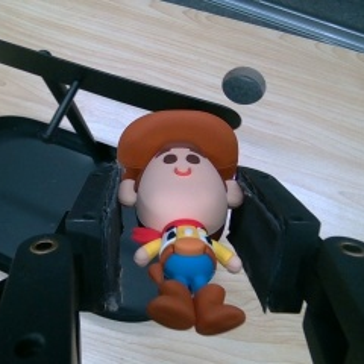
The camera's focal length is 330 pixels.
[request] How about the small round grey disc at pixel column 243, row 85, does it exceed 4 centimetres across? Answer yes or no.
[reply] Yes
